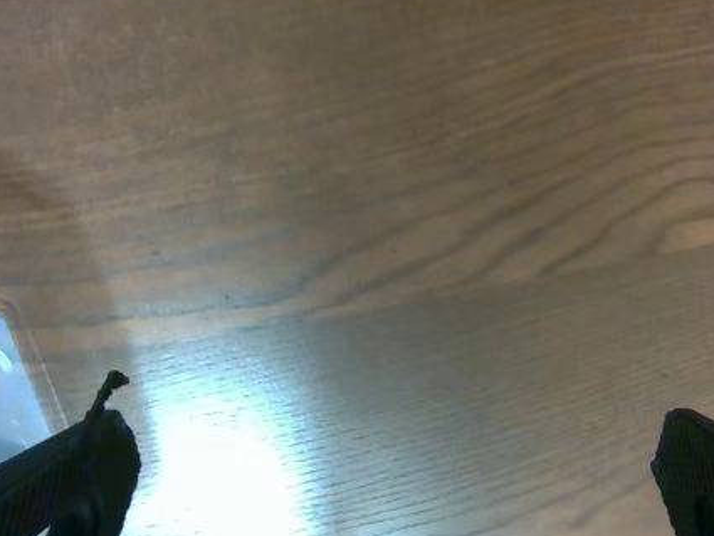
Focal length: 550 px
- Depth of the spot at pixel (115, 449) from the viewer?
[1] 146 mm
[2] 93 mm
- [2]
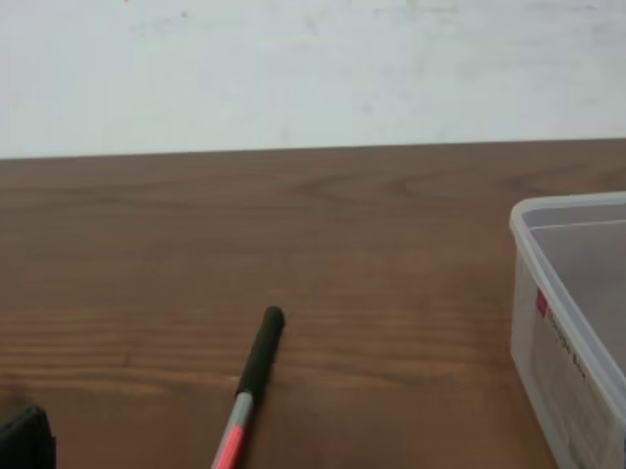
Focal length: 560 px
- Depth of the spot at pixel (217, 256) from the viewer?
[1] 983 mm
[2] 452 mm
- [2]
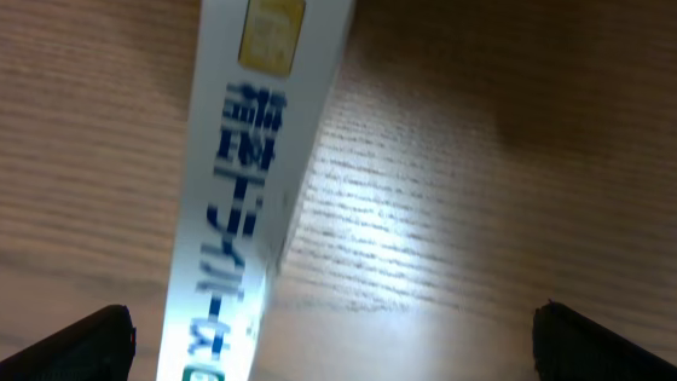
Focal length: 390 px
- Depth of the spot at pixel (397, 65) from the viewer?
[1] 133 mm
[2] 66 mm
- [1]
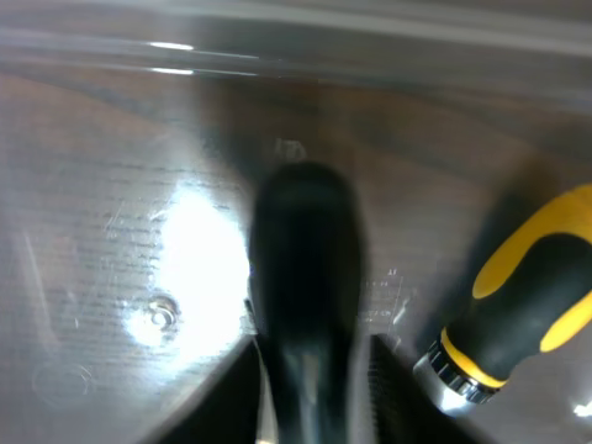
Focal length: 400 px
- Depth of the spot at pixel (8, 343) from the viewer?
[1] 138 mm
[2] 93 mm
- [1]
